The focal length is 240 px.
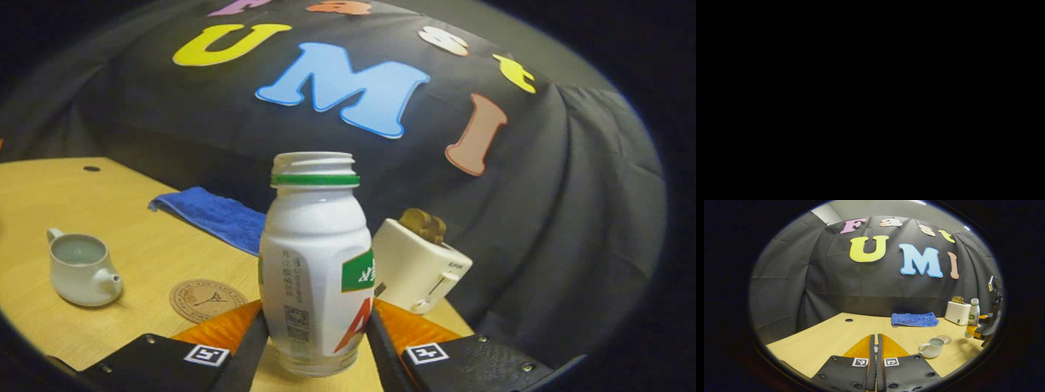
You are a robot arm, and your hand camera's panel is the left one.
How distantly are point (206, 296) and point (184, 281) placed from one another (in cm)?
3.7

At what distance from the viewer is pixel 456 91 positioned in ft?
1.709

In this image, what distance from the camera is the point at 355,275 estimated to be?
90 mm

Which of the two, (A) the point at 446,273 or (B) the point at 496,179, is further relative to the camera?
(B) the point at 496,179

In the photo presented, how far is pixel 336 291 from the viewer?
86mm

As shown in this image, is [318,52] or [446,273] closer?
[446,273]

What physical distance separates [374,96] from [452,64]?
277 mm

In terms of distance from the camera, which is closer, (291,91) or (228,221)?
(228,221)

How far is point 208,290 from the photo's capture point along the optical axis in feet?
0.673

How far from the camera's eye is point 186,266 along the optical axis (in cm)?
22.6

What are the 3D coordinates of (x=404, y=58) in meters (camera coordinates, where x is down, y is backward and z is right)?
(-0.407, -0.498, 0.162)

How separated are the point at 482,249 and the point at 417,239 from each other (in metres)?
0.350

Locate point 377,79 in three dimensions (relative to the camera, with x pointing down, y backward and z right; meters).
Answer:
(-0.320, -0.504, 0.082)

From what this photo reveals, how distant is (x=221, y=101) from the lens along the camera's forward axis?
481 millimetres

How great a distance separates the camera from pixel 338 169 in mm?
91

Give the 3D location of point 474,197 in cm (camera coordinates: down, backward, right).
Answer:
(-0.2, -55.3, 33.5)

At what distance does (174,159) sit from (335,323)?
2.032ft

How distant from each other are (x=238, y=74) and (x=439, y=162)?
0.551m

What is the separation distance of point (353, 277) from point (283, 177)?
0.174 feet

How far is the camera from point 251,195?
20.79 inches

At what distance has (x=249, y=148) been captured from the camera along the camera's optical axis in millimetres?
511
